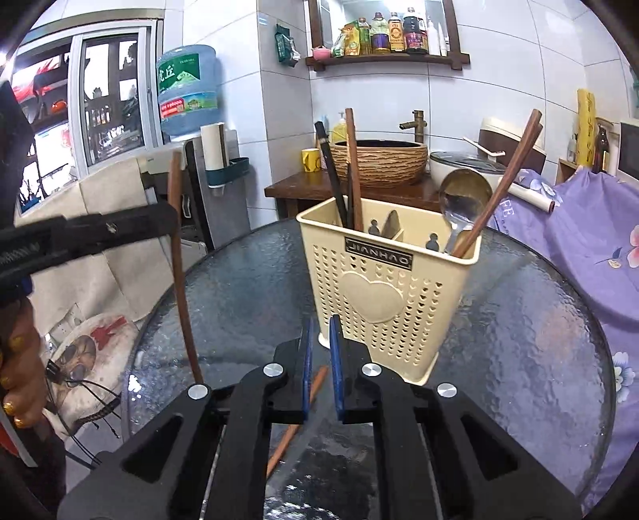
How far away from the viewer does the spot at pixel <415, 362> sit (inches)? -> 7.8 inches
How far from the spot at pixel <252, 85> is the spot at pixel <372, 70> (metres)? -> 0.571 metres
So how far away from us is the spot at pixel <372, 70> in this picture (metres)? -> 0.892 metres
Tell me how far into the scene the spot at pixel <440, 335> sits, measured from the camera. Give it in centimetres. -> 17.0 centimetres
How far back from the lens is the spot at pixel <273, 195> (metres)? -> 0.926 metres
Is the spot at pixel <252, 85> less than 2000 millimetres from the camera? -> Yes
